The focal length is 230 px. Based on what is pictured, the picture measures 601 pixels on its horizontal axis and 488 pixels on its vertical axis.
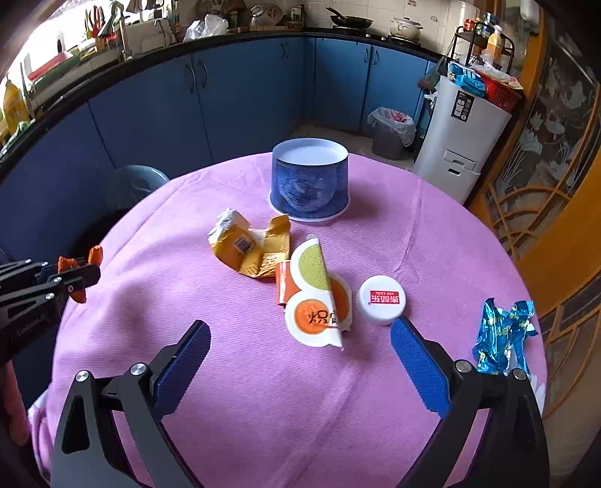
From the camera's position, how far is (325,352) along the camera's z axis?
15.6 cm

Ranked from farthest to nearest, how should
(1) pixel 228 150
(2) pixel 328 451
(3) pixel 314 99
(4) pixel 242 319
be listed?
(3) pixel 314 99 > (1) pixel 228 150 > (4) pixel 242 319 > (2) pixel 328 451

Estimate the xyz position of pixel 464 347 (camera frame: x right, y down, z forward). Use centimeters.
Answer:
(14.3, 8.1, 15.1)

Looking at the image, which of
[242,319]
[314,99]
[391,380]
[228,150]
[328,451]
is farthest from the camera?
[314,99]

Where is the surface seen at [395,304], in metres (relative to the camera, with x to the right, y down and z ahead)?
(0.075, 0.038, 0.166)

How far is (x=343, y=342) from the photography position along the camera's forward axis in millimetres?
160

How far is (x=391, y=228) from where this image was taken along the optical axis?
0.727 ft

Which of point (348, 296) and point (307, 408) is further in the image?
point (348, 296)

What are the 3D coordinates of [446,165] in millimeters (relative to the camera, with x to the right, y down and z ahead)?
(725, -444, 914)

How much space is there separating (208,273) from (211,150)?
783 millimetres

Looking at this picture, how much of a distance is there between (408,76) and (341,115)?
2.002 ft

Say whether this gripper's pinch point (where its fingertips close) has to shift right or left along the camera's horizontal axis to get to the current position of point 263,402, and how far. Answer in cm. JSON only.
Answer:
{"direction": "left", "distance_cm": 2.6}

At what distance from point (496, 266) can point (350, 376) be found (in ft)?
0.704

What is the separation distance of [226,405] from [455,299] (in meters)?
0.212

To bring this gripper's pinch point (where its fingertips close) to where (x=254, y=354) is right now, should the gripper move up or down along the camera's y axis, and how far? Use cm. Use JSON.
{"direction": "down", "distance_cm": 3.5}

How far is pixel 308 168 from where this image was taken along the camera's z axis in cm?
18.2

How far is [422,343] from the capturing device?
0.079 meters

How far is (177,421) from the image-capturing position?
4.66 inches

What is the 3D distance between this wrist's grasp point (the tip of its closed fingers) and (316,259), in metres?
0.044

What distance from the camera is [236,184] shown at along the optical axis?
0.258 m

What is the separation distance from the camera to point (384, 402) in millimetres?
132

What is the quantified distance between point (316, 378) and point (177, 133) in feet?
2.495

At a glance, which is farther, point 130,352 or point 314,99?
point 314,99

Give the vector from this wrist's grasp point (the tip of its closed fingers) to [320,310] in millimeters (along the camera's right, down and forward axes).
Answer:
(12, -3, 8)

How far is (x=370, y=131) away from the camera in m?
1.507

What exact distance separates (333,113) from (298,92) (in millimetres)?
312

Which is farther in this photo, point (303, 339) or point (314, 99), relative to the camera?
point (314, 99)
